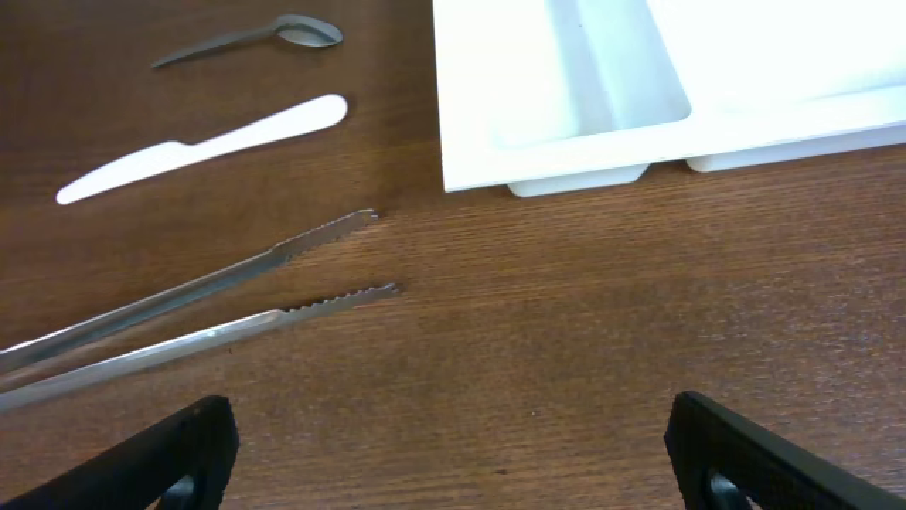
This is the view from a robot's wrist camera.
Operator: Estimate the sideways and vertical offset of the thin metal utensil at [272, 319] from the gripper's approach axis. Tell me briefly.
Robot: The gripper should go 3.2 inches left and 1.7 inches down.
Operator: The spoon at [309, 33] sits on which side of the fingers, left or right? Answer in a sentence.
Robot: Compared with the jaws, the spoon at [309, 33] is off to the left.
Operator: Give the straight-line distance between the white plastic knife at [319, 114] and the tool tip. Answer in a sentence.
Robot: Distance from the claw tips to the white plastic knife at [319, 114] is estimated at 8.3 inches.
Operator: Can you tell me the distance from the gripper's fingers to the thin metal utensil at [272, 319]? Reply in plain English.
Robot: Straight-line range from the fingertips to the thin metal utensil at [272, 319]: 5.3 inches.
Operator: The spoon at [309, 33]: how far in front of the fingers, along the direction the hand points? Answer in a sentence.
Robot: The along-axis distance from the fingertips to the spoon at [309, 33] works out to 9.8 inches.
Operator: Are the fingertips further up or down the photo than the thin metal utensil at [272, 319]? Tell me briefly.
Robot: In the photo, the fingertips appear further down.
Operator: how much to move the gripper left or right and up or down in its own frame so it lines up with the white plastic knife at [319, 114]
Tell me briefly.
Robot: The gripper should go 3.0 inches left and 1.2 inches up.
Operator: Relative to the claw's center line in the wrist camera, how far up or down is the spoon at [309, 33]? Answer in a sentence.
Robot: Relative to where the jaws point in the wrist view, the spoon at [309, 33] is 2.8 inches up.
